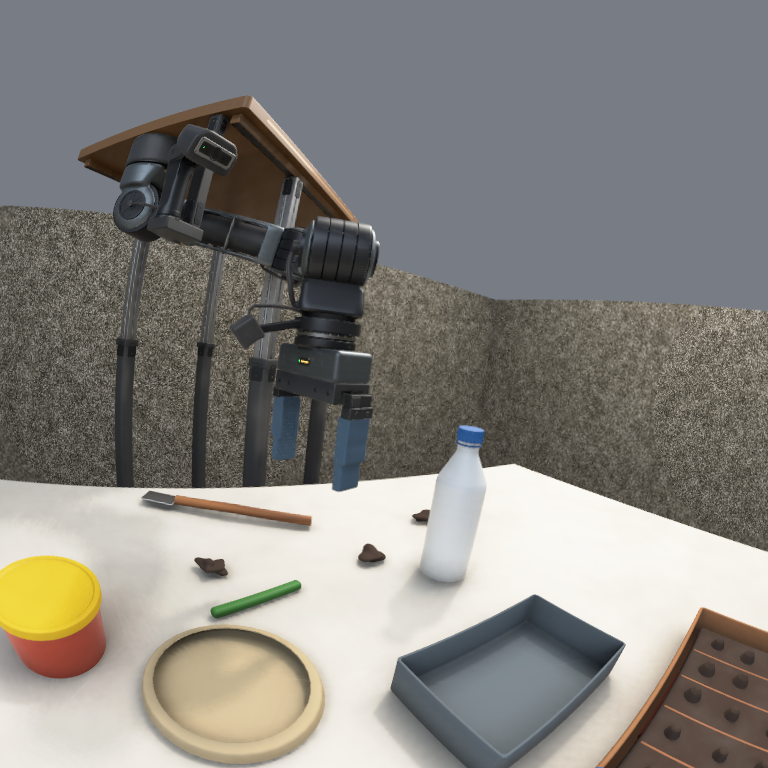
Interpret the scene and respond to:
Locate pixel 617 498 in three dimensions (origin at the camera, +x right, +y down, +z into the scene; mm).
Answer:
(1493, 732, 2045)

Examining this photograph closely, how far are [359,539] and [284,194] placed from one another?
0.770 metres

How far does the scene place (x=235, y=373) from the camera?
6.605ft

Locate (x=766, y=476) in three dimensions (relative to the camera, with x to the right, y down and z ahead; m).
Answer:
(2.040, 0.493, 1.251)

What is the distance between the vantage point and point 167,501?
53.0 centimetres

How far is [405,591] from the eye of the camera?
0.434m

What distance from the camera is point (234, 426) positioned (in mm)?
2050

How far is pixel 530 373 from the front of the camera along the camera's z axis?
2.725 m

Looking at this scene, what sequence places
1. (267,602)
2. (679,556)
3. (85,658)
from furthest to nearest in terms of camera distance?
(679,556)
(267,602)
(85,658)

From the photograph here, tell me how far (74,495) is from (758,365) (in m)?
2.701

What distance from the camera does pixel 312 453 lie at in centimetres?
127.5

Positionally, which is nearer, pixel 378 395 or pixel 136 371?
pixel 136 371

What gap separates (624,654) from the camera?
0.295 metres

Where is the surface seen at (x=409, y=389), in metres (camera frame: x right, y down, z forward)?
(0.180, 0.039, 2.687)

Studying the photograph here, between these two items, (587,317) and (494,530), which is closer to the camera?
(494,530)

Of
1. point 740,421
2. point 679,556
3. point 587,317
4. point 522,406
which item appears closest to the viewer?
point 679,556

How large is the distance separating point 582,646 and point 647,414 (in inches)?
84.55

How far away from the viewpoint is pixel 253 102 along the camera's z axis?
0.545m

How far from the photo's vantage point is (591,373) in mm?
2293

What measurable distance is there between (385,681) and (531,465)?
8.655 ft

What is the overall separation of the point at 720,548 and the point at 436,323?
7.766 ft

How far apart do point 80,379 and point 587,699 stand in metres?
2.215

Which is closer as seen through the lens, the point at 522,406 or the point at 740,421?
the point at 740,421
